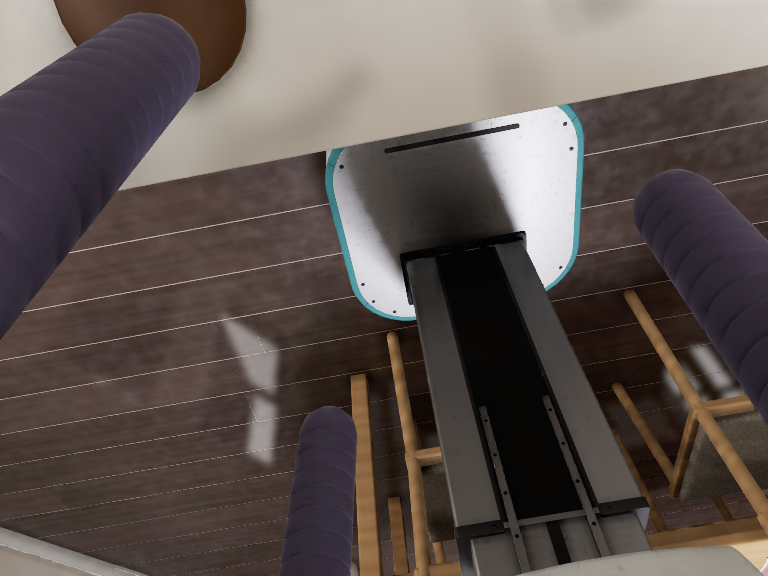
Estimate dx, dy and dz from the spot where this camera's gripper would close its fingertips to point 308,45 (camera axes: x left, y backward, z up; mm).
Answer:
(50, -235, 147)

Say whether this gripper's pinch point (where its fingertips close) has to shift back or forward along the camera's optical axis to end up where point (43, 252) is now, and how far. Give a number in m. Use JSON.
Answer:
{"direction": "back", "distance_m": 0.083}

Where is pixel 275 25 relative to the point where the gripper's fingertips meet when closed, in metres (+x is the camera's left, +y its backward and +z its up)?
(0.070, -0.225, 0.155)

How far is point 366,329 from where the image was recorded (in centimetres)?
169.6

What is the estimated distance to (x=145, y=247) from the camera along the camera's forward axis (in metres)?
1.459

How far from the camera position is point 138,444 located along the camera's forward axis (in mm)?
1942

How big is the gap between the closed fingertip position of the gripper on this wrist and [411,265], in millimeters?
1054

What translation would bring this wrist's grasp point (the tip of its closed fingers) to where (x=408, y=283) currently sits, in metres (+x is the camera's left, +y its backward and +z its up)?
(-0.051, -1.101, -0.001)

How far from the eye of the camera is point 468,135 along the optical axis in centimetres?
105.9

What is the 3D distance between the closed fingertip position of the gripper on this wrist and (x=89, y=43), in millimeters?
75

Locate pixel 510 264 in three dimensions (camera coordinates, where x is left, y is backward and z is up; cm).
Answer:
(-24.9, -114.1, 4.6)

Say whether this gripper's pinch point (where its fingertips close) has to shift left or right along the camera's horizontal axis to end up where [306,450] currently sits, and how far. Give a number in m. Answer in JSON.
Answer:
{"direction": "left", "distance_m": 0.022}

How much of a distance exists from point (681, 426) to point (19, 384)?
7.279 feet

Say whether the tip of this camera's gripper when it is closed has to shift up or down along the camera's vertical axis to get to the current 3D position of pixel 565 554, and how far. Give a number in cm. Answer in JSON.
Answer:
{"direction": "down", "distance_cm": 33.4}

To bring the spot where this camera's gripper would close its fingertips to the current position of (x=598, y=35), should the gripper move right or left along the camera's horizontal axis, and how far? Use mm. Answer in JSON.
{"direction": "right", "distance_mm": 141}

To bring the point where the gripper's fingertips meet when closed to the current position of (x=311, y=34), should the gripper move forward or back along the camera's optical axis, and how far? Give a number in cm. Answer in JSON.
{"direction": "forward", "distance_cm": 23.0}

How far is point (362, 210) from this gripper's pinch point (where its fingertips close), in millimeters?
1011

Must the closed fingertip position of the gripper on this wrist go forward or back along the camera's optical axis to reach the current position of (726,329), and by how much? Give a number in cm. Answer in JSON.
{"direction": "back", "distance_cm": 4.8}

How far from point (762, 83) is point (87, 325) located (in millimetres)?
1794

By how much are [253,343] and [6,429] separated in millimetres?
879
